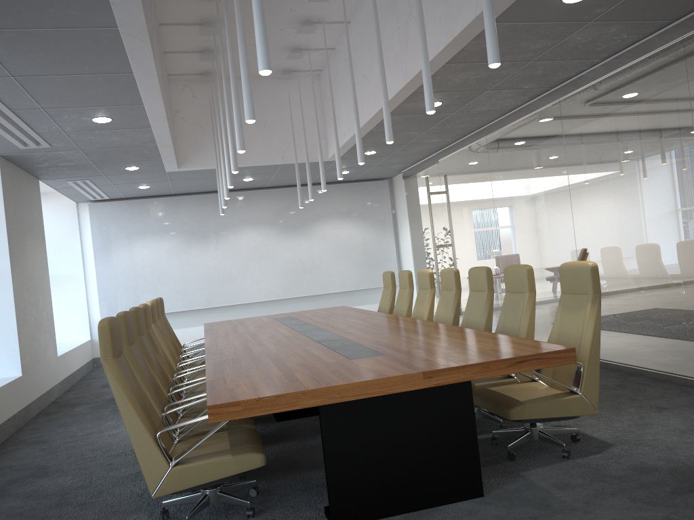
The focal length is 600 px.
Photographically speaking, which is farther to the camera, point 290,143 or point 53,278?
point 53,278

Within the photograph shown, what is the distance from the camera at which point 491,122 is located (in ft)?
30.1

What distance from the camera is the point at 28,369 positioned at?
8146mm

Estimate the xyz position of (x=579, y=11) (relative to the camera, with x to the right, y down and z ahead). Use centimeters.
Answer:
(198, -211, 510)

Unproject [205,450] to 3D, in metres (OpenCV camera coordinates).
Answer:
(-0.95, 1.28, 4.03)

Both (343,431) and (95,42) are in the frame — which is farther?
(95,42)

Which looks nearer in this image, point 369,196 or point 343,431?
point 343,431

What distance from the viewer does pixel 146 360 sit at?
5301mm

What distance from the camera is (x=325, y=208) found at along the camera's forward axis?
1375 cm

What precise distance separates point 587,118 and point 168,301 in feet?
30.2

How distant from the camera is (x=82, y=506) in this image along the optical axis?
449 centimetres

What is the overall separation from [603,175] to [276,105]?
5815 millimetres

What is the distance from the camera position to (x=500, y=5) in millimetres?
4757

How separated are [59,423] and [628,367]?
686 centimetres

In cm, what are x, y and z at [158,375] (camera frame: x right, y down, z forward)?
(-167, 102, 532)

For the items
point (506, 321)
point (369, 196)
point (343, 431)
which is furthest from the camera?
point (369, 196)

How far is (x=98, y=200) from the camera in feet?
41.8

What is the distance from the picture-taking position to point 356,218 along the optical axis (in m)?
13.9

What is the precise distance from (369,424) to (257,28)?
7.77 ft

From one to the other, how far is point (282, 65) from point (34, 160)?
4.10 meters

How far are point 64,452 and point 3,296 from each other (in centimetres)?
278

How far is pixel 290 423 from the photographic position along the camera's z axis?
625 cm

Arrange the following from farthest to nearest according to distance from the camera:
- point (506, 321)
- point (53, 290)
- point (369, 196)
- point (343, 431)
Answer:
point (369, 196) → point (53, 290) → point (506, 321) → point (343, 431)
